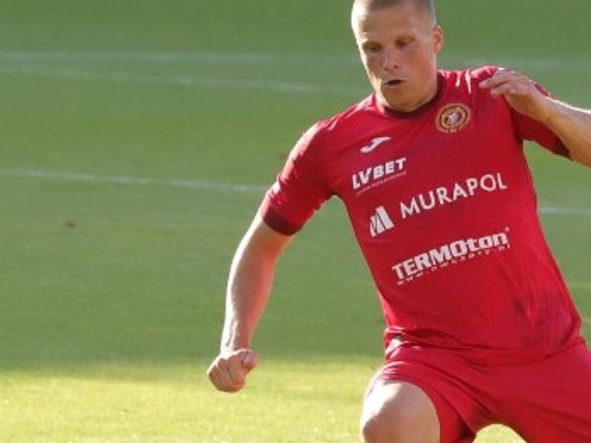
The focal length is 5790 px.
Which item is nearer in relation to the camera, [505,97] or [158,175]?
[505,97]

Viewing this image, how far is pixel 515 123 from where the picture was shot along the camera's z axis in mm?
14680

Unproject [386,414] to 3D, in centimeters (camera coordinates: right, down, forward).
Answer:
(22, 47, 1410)

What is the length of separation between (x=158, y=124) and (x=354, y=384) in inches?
674

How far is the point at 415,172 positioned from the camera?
14617 mm

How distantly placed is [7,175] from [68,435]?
14679mm

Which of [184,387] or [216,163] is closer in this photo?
[184,387]

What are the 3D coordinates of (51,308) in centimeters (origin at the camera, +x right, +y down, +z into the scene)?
(-110, 39, 2621)

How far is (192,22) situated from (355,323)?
2780cm

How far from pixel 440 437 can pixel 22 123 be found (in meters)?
25.7

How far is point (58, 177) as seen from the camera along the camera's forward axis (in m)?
35.0

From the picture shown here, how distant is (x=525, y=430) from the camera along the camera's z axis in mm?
14339

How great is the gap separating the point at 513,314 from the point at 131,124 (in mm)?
25480

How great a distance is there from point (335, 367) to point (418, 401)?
948cm

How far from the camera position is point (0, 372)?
23.0 meters

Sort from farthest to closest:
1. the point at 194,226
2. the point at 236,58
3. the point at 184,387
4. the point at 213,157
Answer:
the point at 236,58 > the point at 213,157 > the point at 194,226 > the point at 184,387

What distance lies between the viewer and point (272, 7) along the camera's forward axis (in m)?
56.1

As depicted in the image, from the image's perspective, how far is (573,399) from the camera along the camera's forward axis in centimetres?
1416

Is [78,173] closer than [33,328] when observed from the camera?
No

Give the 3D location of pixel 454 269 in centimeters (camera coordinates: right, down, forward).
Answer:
(40, 12, 1445)

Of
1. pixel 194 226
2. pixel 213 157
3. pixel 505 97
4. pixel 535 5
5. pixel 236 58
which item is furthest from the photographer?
pixel 535 5

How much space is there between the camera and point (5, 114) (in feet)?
133

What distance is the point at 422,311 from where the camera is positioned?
14564 mm
